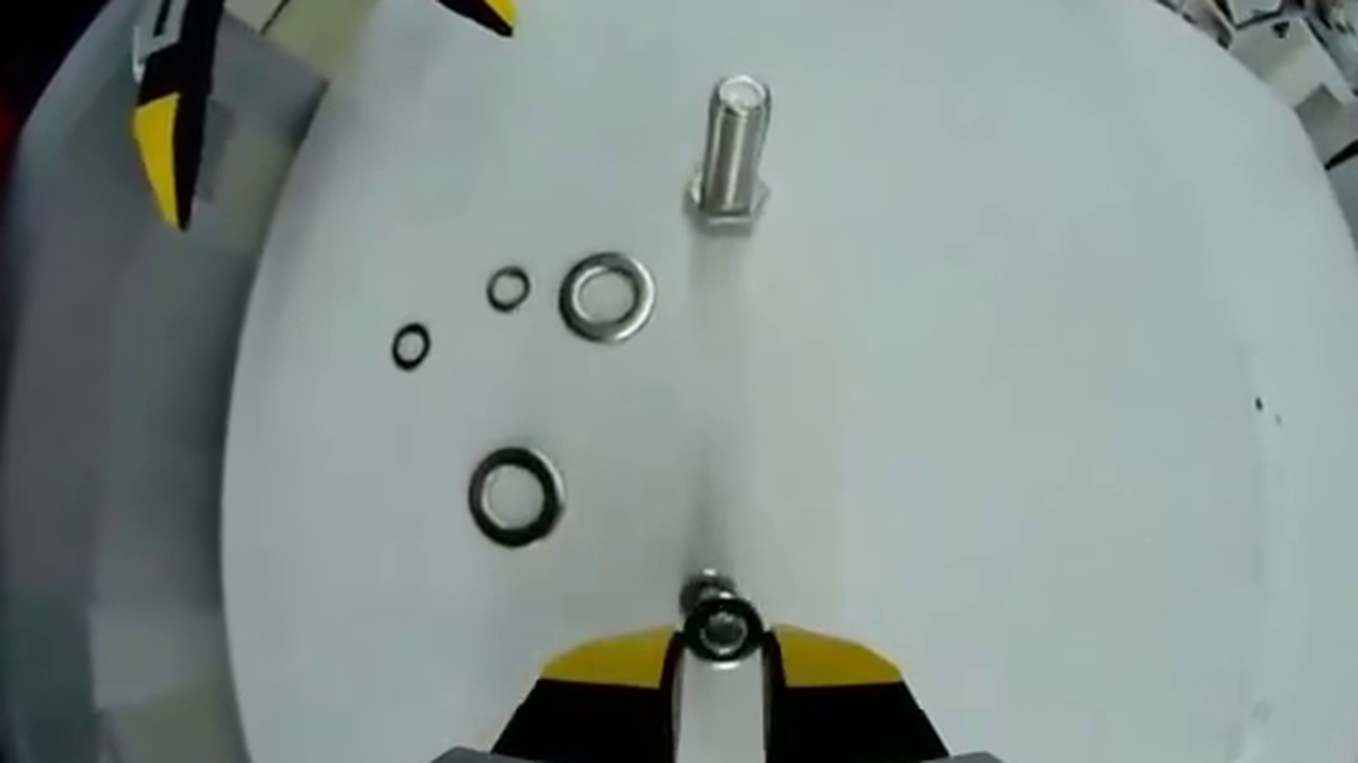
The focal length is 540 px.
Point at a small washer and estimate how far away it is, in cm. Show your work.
Location: (603, 263)
Edge pixels: (560, 297), (652, 297)
Apparent size = 652 - 560 = 92 px
Real size ~ 3.5 cm
Distance = focal length * real size / apparent size = 540 * 3.5 / 92 = 20.5 cm
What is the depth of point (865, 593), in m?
0.18
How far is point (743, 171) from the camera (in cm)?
17.8
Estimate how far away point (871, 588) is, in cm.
18.0
